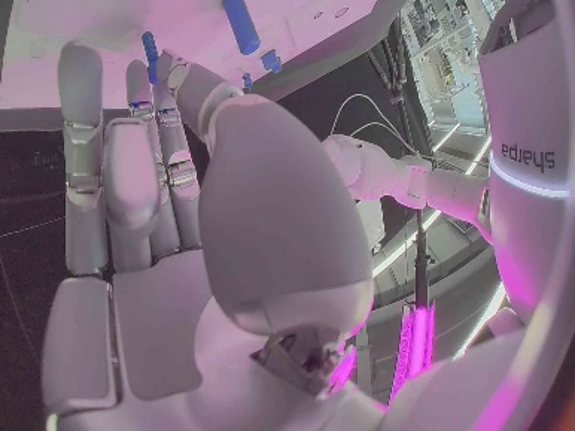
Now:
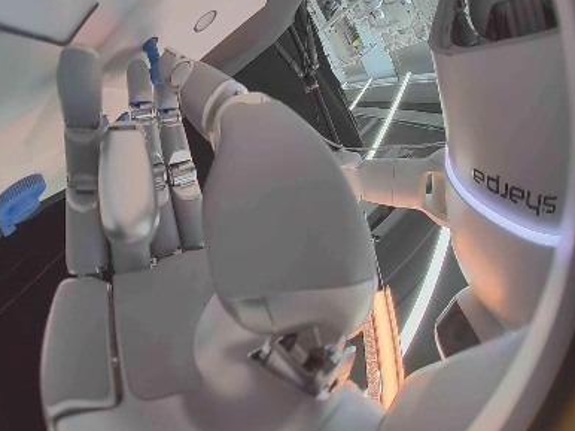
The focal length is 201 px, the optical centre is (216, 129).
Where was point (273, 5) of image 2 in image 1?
[375, 14]
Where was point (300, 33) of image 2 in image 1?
[391, 47]
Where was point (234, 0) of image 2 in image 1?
[354, 5]
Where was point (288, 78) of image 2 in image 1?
[377, 87]
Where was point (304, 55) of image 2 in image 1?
[393, 69]
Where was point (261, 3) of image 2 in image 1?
[367, 10]
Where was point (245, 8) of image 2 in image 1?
[358, 11]
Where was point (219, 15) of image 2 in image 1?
[345, 12]
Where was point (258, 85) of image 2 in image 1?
[350, 87]
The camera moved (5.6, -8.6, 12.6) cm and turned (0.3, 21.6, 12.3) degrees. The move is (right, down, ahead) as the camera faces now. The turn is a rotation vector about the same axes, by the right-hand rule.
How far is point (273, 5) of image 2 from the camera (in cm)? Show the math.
In image 1: (375, 14)
Lens distortion: too large to triangulate
Depth: about 27.2 cm
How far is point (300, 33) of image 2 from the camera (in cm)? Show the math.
In image 1: (391, 47)
Lens distortion: too large to triangulate
Depth: about 65.6 cm
